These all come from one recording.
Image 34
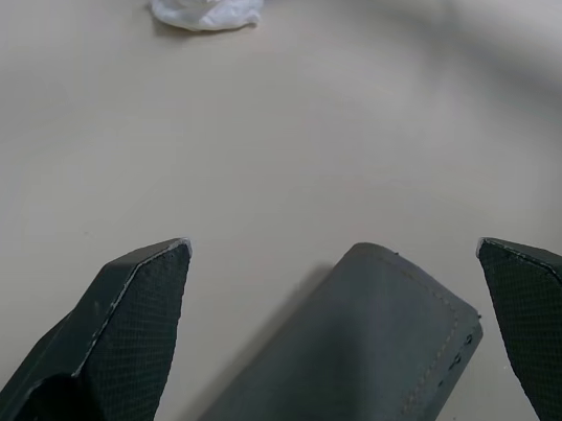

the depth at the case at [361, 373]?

The camera is 13.0 centimetres from the case at [361, 373].

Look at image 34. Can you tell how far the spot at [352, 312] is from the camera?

Around 14.3 centimetres.

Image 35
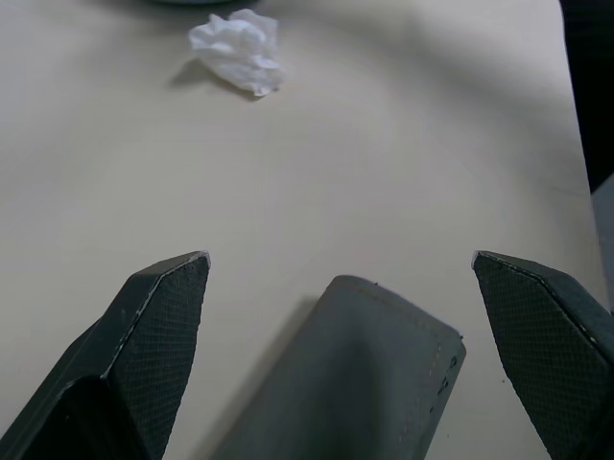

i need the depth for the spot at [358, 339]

Its depth is about 13.5 centimetres.

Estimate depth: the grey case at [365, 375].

That's 12.8 centimetres.

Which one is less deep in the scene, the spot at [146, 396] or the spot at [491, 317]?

Pretty sure it's the spot at [146, 396].

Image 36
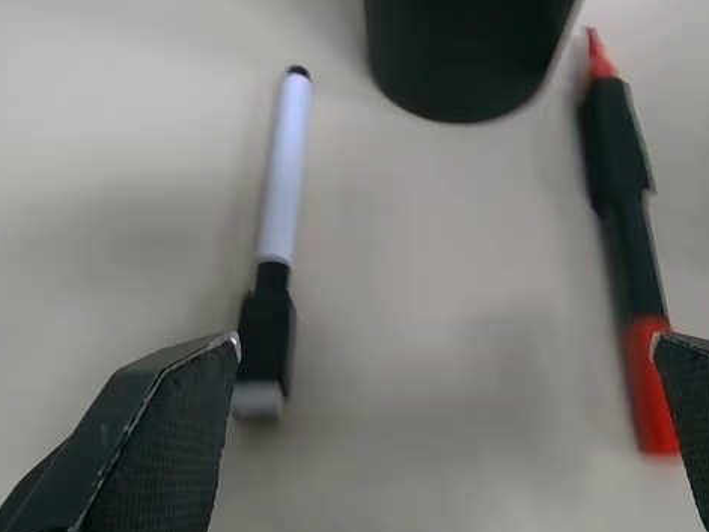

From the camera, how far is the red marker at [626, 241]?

The camera is 15.5 centimetres from the red marker at [626, 241].

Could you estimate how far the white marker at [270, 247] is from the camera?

The depth is 15.6 centimetres.

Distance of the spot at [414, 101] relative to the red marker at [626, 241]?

Around 7.4 centimetres.

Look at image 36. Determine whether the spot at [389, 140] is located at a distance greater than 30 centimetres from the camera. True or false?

False.

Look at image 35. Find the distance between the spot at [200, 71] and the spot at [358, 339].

22.6 centimetres

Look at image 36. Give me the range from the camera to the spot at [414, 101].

It's about 18.1 centimetres away.

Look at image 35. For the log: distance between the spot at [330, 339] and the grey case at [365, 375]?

Straight line: 1.7 centimetres.

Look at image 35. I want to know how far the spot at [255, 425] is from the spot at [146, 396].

Around 7.0 centimetres, point to point.

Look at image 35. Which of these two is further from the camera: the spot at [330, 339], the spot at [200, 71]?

The more distant is the spot at [200, 71].

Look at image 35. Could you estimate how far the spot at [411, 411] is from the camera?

Depth: 12.0 centimetres.

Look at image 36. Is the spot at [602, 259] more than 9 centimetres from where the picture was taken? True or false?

True.

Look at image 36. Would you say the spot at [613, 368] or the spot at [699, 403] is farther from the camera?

The spot at [613, 368], I'd say.

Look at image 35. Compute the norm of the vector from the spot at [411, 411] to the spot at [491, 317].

Approximately 4.7 centimetres.

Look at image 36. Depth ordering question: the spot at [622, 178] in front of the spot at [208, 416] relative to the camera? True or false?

False.

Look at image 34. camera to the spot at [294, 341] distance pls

Approximately 14.2 centimetres.

